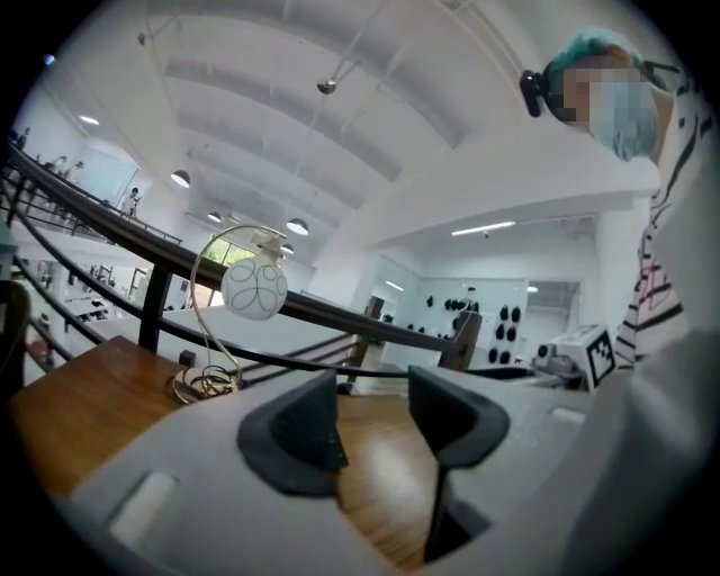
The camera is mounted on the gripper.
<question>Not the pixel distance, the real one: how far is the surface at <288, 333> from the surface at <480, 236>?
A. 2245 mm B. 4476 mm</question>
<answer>B</answer>
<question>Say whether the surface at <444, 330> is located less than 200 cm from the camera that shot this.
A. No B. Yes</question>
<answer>A</answer>
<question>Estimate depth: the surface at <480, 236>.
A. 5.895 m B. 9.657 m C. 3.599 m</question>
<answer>C</answer>
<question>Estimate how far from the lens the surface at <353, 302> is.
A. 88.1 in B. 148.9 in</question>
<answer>B</answer>
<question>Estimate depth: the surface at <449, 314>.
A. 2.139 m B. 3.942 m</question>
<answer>B</answer>
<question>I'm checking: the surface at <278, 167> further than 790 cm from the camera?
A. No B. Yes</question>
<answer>A</answer>
